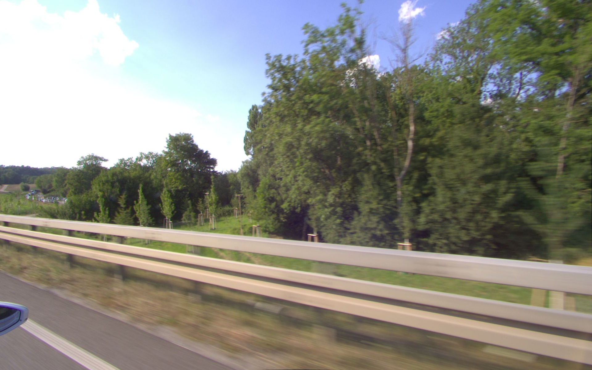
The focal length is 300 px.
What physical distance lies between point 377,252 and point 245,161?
39.6 meters

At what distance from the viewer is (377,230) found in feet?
71.3

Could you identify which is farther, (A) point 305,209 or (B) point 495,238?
(A) point 305,209

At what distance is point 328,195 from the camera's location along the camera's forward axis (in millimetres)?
33627

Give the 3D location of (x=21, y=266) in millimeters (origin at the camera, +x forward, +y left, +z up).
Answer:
(6144, 5580, -1480)

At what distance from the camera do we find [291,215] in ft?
133

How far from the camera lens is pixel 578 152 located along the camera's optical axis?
2115 centimetres

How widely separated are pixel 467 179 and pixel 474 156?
1323 mm

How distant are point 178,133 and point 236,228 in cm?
3588

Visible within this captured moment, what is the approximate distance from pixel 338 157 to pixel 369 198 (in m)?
9.59

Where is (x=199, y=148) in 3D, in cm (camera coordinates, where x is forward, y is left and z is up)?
(6468, 2061, 868)

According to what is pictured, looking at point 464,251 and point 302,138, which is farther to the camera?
point 302,138

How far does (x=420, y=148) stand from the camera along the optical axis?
72.9ft

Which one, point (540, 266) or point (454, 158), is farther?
point (454, 158)

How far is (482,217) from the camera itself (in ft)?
55.8

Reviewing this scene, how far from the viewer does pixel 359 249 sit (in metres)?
22.2

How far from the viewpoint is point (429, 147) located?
2174 centimetres

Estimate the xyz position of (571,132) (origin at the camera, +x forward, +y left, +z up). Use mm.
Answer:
(17943, -16334, 3303)

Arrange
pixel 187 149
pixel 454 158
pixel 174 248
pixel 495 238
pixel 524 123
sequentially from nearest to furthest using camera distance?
1. pixel 174 248
2. pixel 495 238
3. pixel 454 158
4. pixel 524 123
5. pixel 187 149

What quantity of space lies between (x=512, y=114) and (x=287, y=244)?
28.5m

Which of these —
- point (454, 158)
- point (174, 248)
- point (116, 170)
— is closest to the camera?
point (174, 248)

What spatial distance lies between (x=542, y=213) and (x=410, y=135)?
9.32 meters

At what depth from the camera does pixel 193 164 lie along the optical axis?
66.1 metres
